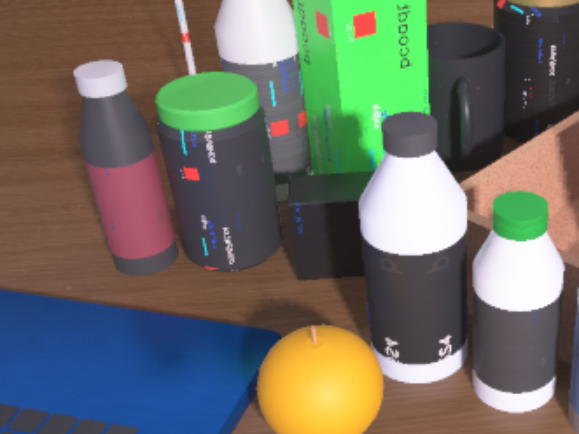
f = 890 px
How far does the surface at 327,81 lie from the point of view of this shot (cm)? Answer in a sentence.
The surface at 327,81 has a depth from the camera of 65.8 cm.
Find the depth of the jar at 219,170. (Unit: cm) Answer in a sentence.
In camera coordinates, the jar at 219,170 has a depth of 61.4 cm.
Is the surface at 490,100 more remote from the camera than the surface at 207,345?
Yes
